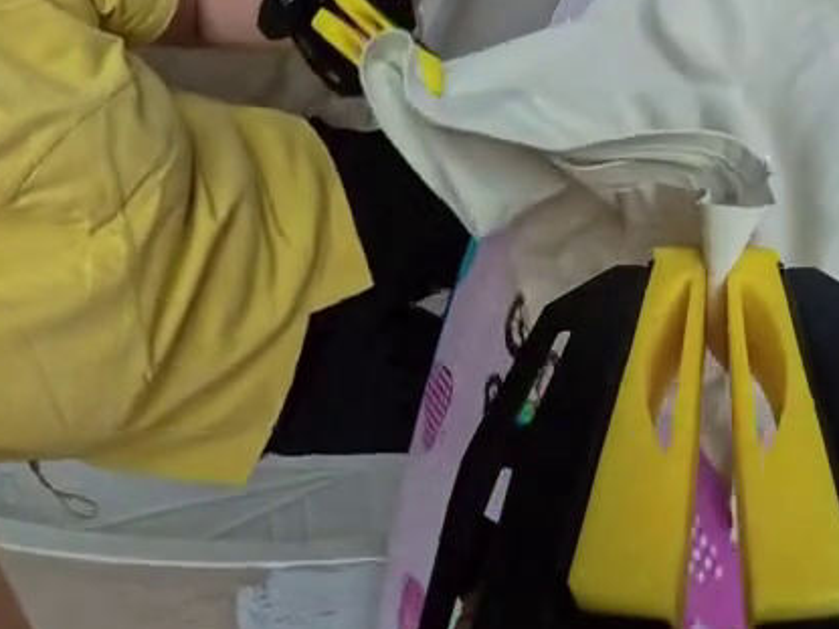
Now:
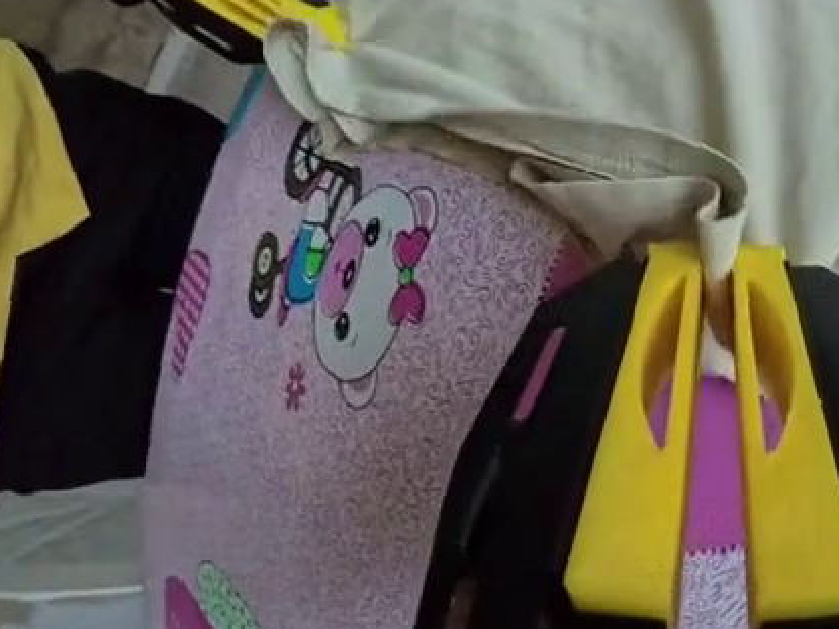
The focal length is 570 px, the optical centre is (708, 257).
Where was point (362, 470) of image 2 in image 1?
hidden
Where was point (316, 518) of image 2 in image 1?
hidden
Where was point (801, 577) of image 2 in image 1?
on the gripper
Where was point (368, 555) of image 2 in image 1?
hidden
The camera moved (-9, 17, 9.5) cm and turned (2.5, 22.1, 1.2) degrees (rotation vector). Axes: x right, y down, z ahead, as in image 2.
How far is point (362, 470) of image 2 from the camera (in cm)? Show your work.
Match in image 1: hidden, so can't triangulate
Depth ≈ 26.9 cm
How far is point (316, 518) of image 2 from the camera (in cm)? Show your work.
Match in image 1: hidden, so can't triangulate
Depth ≈ 27.5 cm
